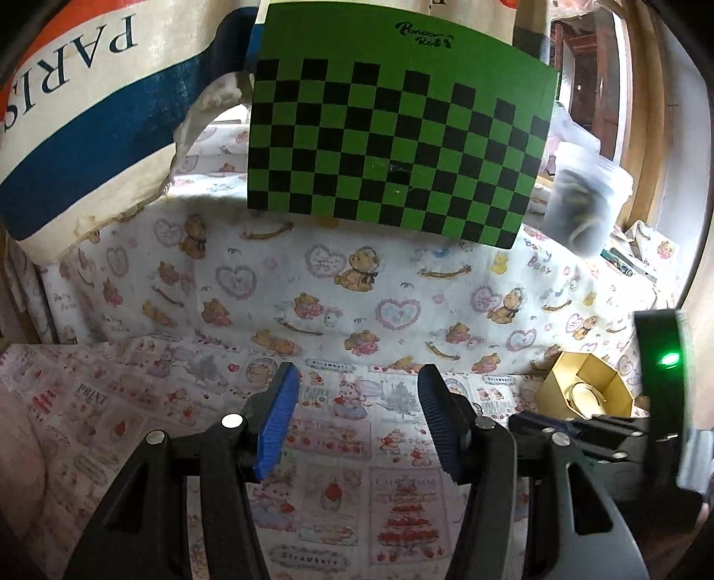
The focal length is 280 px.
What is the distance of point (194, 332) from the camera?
0.235 m

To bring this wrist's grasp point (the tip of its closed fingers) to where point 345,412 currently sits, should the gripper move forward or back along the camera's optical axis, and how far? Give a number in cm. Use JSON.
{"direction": "forward", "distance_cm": 7.2}

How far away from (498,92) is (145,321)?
35.6 cm

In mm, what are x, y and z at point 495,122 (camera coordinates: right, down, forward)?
(78, -98, 115)

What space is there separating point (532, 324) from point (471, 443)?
207mm

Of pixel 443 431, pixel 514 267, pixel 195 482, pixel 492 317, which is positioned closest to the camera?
pixel 443 431

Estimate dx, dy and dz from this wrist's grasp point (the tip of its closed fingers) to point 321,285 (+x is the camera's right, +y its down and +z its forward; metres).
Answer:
(-0.025, -0.044, 0.074)

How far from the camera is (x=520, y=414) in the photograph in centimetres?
17.9

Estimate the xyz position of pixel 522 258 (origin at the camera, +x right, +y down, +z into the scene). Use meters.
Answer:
(0.134, -0.031, 0.189)

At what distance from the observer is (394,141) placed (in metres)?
0.128

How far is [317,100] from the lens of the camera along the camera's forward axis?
0.114 meters

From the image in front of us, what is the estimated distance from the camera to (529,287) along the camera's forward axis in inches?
8.00

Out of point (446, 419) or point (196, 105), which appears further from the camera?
point (196, 105)

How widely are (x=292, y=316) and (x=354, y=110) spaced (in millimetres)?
160

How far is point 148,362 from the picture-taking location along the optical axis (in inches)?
7.98

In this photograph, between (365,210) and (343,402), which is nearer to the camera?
(365,210)

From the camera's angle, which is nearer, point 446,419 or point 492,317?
point 446,419

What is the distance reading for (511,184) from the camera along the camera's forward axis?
0.448ft

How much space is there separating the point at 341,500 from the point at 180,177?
12.33 inches

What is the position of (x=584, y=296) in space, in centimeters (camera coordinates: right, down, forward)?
(23.1, -0.2, 20.4)

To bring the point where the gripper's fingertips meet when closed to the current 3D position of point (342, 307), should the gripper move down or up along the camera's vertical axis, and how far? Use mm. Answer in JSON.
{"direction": "up", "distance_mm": 27}

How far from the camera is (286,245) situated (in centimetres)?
18.7

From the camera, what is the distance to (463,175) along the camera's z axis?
137mm

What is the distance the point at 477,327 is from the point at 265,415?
20.5cm

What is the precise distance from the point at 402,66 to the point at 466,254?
0.136 meters

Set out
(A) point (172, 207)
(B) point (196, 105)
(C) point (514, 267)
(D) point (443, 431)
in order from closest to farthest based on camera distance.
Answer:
(D) point (443, 431) → (B) point (196, 105) → (A) point (172, 207) → (C) point (514, 267)

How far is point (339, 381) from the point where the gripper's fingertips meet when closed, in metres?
0.105
